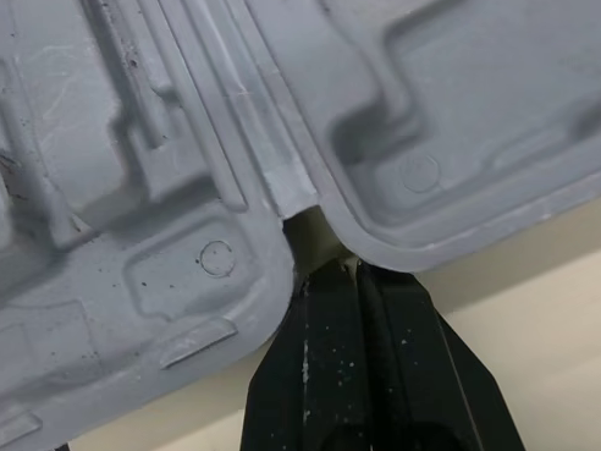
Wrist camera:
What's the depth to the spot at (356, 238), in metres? approx. 0.080 metres
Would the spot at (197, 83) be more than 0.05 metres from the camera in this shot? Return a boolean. true
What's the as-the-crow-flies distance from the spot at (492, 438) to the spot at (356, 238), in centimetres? approx. 3.7 centimetres
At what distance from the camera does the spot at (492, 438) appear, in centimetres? approx. 5.6 centimetres
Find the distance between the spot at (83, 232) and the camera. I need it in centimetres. approx. 10.5 centimetres
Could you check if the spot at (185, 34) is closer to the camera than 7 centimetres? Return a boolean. false
